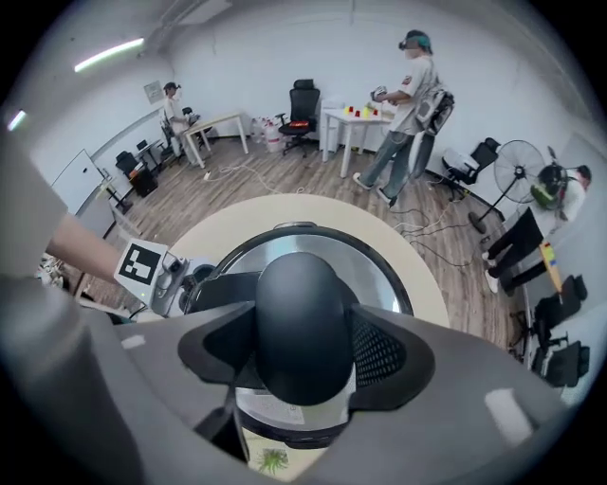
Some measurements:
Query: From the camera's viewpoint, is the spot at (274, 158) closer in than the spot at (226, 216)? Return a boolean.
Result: false
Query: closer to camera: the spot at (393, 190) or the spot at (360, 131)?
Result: Between the spot at (393, 190) and the spot at (360, 131), the one closer to the camera is the spot at (393, 190).
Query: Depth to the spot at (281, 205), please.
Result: The estimated depth of the spot at (281, 205) from the camera is 0.55 metres.
